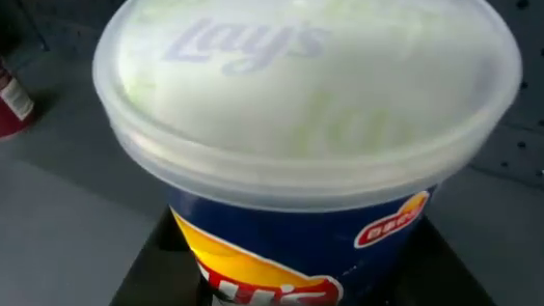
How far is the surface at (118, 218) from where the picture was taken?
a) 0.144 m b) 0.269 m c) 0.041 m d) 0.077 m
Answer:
b) 0.269 m
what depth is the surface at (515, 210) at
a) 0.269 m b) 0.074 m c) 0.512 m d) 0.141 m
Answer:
a) 0.269 m
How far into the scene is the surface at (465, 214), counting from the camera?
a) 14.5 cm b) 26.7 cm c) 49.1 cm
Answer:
b) 26.7 cm
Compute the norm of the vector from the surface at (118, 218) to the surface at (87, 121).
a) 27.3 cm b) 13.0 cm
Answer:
b) 13.0 cm
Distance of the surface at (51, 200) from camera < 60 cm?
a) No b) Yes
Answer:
b) Yes
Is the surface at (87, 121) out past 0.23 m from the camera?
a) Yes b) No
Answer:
a) Yes
